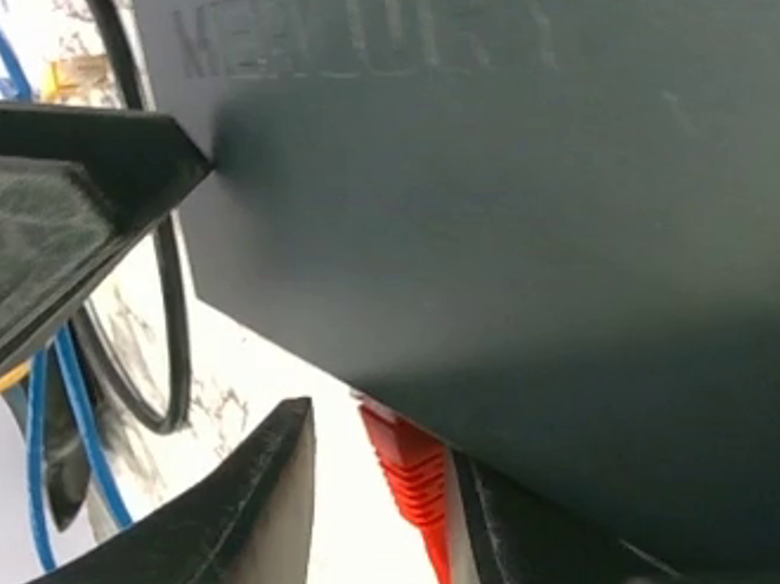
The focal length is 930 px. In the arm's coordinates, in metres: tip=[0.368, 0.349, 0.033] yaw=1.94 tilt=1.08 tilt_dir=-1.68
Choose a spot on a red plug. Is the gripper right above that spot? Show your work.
Red plug: at (410, 471)
Spot straight below the gripper: (377, 420)
Gap right in the image: about 0.007 m
Gap up in the image: about -0.006 m
Image right, in the arm's axes = (cos(yaw), sin(yaw)) = (cos(1.94), sin(1.94)) = (-0.361, 0.933)
Image up, in the arm's axes = (-sin(yaw), cos(yaw)) = (-0.933, -0.361)
Move = gap right * image right + gap up * image up = 0.007 * (-0.361, 0.933) + (-0.006) * (-0.933, -0.361) = (0.003, 0.009) m
New position = tip + move = (0.368, 0.349) + (0.003, 0.009) = (0.371, 0.358) m
Distance to move = sqrt(0.003^2 + 0.009^2) = 0.009 m
Lined up (within 0.02 m)? 0.009 < 0.02, so yes
